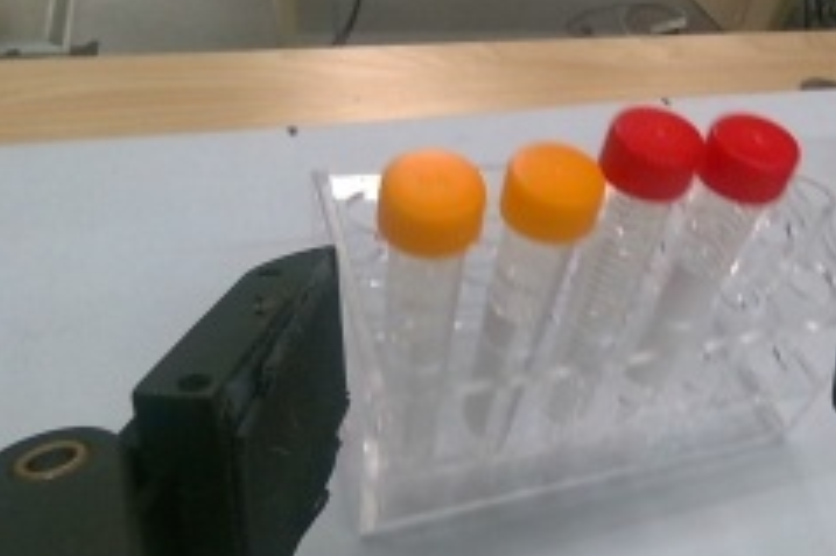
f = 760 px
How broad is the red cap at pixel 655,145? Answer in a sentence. I'd put it at 2.0 cm.
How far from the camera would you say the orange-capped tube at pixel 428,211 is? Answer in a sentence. I'd say 14.6 cm.
